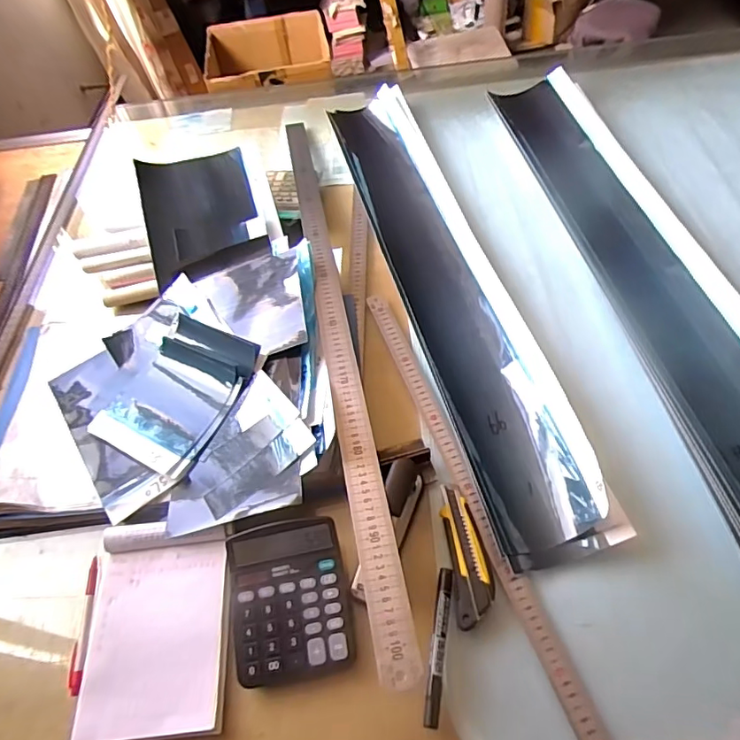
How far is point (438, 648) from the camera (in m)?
0.507
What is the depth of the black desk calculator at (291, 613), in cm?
53.2
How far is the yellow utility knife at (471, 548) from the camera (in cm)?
55.5
